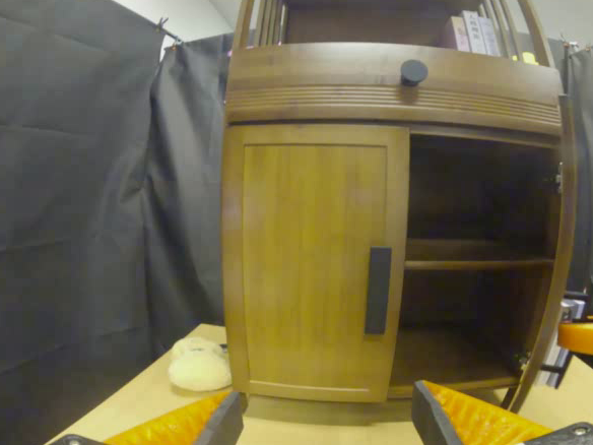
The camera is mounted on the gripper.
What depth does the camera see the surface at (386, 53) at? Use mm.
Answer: Depth: 428 mm.
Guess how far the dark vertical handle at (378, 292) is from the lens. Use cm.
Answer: I'd estimate 46.6 cm.
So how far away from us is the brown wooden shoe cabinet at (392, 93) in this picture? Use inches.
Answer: About 17.1 in from the camera.
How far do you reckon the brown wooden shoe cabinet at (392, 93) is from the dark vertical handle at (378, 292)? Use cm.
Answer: Just about 33.8 cm.
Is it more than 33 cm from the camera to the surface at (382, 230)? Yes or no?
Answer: yes
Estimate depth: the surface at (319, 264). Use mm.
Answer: Depth: 481 mm.
